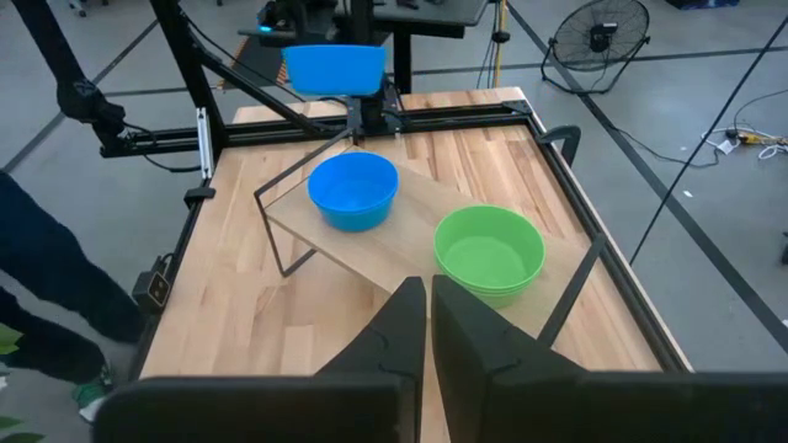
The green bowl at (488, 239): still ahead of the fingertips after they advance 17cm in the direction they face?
yes
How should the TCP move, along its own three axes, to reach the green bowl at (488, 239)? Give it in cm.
right: 10.6cm, down: 13.1cm and forward: 35.0cm
